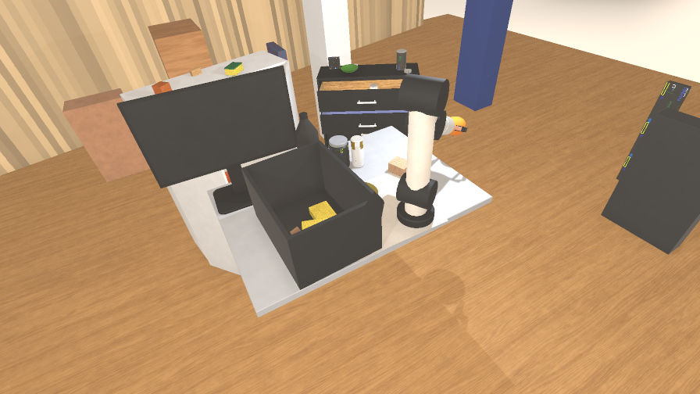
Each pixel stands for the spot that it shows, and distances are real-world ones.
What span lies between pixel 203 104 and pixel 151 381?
143.0 cm

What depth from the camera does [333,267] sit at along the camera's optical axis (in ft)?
3.63

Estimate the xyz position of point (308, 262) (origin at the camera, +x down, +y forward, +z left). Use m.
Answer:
(0.188, 1.029, 0.118)

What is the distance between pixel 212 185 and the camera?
172.2 centimetres

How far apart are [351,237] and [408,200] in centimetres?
25.5

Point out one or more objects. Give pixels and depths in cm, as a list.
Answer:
- box [398,166]: 145.8 cm
- jar [340,148]: 146.0 cm
- monitor [214,130]: 124.2 cm

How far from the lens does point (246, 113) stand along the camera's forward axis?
1260 mm

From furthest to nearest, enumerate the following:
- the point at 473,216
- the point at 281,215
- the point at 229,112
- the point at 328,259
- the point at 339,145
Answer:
the point at 473,216
the point at 339,145
the point at 281,215
the point at 229,112
the point at 328,259

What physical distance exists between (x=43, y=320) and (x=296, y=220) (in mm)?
1861

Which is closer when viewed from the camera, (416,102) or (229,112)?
(416,102)

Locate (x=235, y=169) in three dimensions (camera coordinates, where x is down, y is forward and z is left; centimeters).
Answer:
(-10.7, 137.5, 44.2)

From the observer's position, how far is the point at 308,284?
1.09 metres

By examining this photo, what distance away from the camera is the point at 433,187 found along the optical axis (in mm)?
1167

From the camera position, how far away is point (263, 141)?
4.433 feet

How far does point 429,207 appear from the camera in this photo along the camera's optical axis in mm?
1203

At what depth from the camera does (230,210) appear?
1366 mm

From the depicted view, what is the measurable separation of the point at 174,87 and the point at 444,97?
1.44 meters
